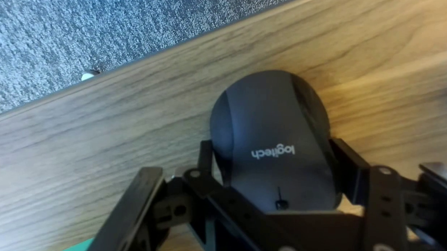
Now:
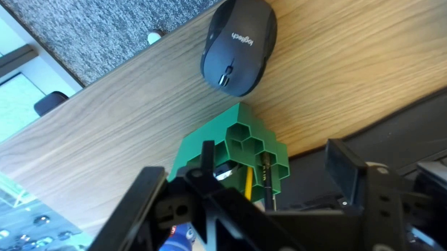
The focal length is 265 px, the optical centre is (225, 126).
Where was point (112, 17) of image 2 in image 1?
[42, 48]
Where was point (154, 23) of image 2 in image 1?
[92, 63]
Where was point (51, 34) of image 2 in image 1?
out of view
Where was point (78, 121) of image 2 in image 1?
out of view
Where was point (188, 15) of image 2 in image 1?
[132, 62]
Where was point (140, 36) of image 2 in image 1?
[74, 75]
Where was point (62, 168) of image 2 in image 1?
out of view
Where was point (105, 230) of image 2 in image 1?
on the gripper
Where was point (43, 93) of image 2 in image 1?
out of view
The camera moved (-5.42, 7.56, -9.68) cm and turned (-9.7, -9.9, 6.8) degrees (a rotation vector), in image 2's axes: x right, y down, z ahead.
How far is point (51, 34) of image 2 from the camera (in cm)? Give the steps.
In image 1: out of view, so can't triangulate
Depth by eye ~ 113.6 cm
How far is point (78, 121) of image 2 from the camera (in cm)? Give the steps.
In image 1: out of view, so can't triangulate
Depth by eye ~ 38.4 cm
